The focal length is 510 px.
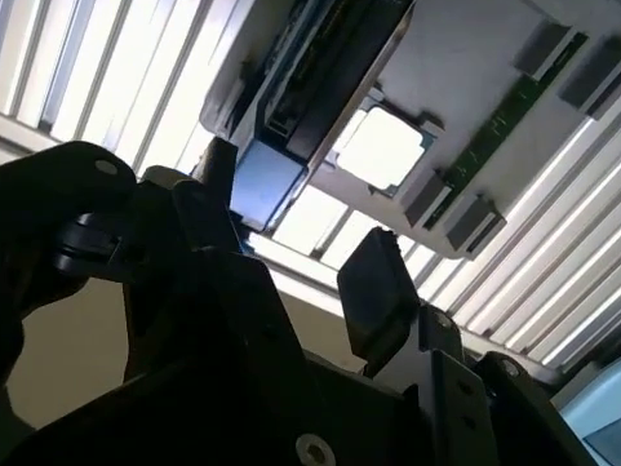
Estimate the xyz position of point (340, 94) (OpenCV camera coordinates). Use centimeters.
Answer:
(0.9, -4.3, 15.9)

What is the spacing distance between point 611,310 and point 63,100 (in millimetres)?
425

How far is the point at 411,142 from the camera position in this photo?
30.9 centimetres

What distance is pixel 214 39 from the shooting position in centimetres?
29.2

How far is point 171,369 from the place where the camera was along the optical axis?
0.073 metres

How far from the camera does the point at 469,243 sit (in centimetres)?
33.5

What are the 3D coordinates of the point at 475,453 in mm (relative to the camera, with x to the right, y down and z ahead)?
(24, 33, 77)

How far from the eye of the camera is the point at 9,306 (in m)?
0.063

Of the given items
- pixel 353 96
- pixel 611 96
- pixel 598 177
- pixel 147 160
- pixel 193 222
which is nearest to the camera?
pixel 193 222

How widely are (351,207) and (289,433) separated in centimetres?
28.4

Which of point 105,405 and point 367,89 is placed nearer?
point 105,405

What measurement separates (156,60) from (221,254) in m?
0.243

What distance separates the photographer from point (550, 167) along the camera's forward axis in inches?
13.58

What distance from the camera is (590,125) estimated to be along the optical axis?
0.332 m

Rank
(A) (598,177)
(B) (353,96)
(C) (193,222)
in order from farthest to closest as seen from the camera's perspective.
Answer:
(A) (598,177) → (B) (353,96) → (C) (193,222)

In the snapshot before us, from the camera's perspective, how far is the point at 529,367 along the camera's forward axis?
1.422 feet

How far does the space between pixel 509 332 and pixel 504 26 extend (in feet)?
0.777

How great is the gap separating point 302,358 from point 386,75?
0.829ft

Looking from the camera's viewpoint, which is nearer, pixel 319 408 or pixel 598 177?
pixel 319 408

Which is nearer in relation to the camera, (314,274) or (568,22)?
(568,22)

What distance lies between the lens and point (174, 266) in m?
0.092

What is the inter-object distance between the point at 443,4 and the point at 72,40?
0.695 feet

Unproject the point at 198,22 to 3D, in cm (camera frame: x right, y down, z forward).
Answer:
(-6.4, -12.0, 28.7)
